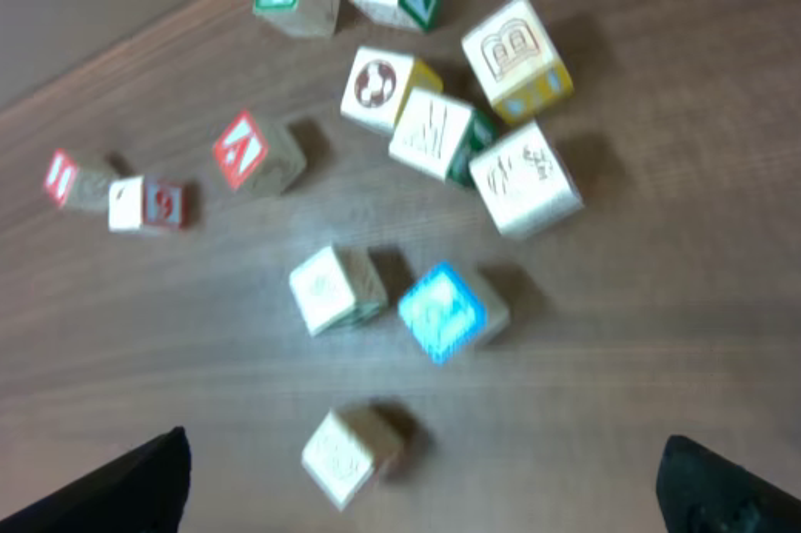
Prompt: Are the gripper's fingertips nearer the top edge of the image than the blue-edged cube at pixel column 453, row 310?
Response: no

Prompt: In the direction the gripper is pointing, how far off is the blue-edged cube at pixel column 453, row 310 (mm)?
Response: 104 mm

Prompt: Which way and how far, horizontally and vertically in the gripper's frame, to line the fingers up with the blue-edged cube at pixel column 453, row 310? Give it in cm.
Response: right: 1.1 cm; down: 2.4 cm

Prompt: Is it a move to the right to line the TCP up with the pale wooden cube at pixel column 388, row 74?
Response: no

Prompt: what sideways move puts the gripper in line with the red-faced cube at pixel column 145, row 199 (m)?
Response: left: 0.169 m

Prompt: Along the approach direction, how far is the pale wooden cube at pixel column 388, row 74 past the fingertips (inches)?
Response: 6.4 in

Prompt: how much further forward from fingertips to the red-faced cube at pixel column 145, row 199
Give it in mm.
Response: 219 mm

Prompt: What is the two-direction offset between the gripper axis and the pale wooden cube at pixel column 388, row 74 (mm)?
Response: left: 16 mm; up: 61 mm

